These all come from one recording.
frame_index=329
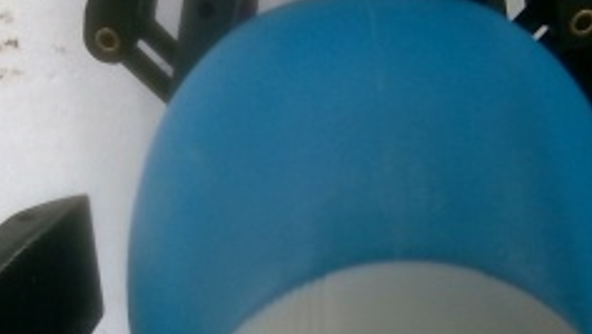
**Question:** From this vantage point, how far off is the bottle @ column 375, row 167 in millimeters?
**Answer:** 62

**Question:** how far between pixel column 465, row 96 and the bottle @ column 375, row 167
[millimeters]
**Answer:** 26

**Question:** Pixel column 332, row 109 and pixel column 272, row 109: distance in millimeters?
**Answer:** 7

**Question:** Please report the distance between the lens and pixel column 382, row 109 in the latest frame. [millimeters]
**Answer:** 64

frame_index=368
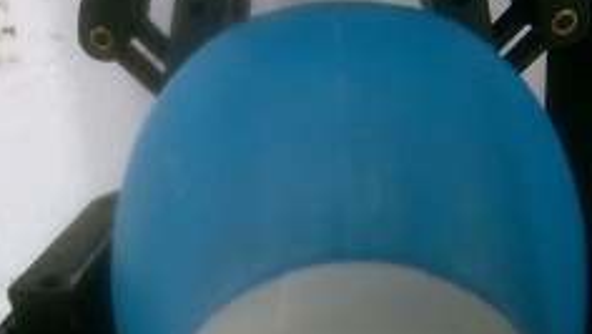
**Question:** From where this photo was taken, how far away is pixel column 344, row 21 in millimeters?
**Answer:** 78

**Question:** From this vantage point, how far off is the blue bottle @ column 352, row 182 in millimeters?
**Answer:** 69

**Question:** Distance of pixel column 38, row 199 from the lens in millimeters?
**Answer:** 255

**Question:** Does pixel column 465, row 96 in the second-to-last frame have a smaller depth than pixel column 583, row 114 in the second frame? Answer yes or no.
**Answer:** yes

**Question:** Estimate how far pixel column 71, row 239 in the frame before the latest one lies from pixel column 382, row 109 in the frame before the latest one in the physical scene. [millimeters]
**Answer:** 61

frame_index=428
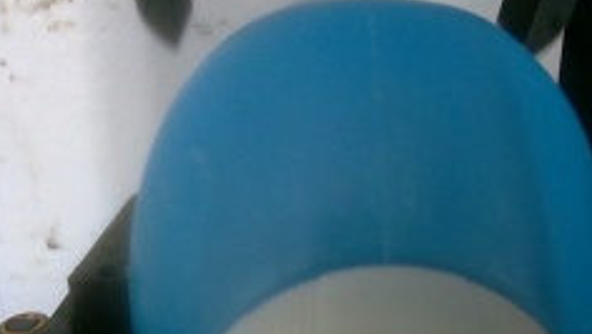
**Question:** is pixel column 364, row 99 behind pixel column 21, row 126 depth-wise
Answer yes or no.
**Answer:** no

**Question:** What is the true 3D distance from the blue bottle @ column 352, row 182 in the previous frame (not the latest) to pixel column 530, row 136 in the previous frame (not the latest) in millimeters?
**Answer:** 26

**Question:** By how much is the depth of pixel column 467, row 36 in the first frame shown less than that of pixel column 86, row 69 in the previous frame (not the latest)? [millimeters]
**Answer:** 157

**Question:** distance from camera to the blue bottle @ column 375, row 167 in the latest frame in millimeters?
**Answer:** 74

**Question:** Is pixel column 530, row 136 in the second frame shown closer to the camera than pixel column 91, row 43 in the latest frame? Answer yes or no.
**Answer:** yes

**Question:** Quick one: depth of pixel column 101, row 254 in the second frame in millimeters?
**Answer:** 82

